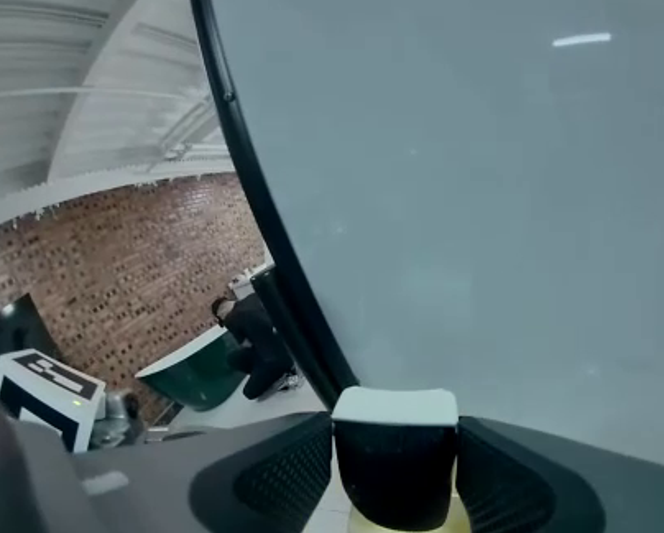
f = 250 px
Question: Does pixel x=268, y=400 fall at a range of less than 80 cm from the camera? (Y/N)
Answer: N.

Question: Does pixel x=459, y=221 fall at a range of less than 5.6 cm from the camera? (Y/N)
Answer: N.

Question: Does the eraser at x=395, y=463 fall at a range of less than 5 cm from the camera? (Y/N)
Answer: N.

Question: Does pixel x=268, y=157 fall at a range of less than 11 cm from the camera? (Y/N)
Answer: N.

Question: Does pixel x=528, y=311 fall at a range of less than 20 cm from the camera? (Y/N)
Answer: Y.

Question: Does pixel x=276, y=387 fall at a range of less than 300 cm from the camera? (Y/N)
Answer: Y.

